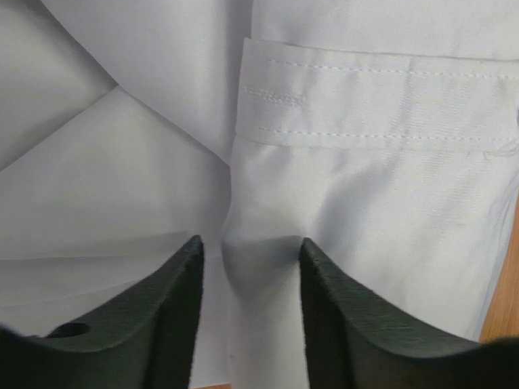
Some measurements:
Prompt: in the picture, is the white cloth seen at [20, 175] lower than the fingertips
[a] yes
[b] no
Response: b

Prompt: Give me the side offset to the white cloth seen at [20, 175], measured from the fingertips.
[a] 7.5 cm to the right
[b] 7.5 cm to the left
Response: b

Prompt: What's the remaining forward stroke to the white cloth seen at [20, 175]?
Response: 1.4 cm.

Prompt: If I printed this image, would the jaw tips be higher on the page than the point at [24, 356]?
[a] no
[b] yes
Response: b

